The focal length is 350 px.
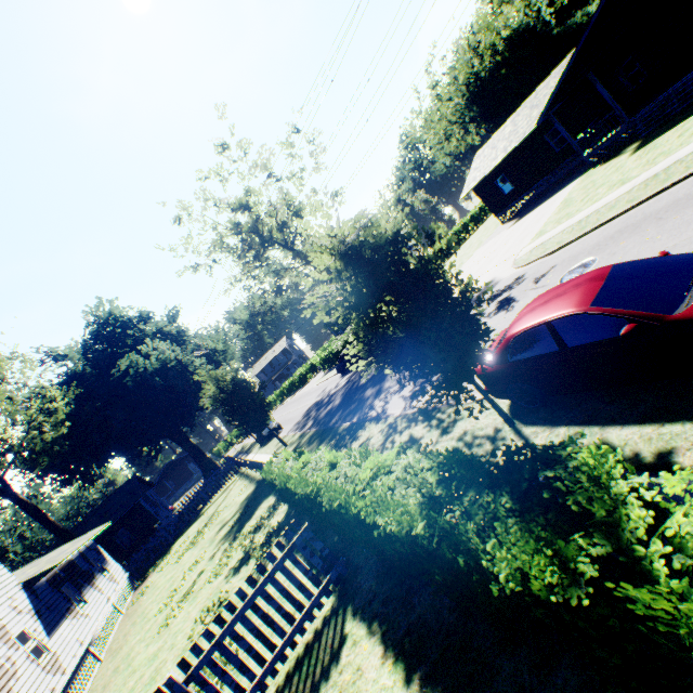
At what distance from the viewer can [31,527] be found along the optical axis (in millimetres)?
67375

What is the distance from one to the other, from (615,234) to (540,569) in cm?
1191

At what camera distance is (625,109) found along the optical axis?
22516 millimetres

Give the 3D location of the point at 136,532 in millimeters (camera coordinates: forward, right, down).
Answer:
(30484, -18434, 16338)

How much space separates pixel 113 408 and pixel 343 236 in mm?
41019

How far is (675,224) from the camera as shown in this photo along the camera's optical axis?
851 cm

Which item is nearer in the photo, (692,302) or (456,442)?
(692,302)

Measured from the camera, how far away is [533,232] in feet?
65.6

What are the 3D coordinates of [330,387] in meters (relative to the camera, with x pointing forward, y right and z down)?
(31.56, -1.43, 3.70)

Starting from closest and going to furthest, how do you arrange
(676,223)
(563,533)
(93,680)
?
(563,533), (676,223), (93,680)

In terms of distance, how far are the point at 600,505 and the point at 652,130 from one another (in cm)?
2472

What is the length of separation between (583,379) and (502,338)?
5.01 feet

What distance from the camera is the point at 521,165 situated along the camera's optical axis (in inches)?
1118

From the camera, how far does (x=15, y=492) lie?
26.0 metres

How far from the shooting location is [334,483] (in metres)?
6.54

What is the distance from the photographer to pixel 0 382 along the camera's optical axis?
3238cm

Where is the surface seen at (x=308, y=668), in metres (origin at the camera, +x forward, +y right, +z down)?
(5.80, -0.64, 5.40)

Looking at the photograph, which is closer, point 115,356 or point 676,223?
point 676,223

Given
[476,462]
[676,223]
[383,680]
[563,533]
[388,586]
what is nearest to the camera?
[563,533]

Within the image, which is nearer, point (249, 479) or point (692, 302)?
point (692, 302)

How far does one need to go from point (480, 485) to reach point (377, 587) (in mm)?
3879

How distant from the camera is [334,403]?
78.0ft

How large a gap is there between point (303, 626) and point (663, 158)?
19104 millimetres
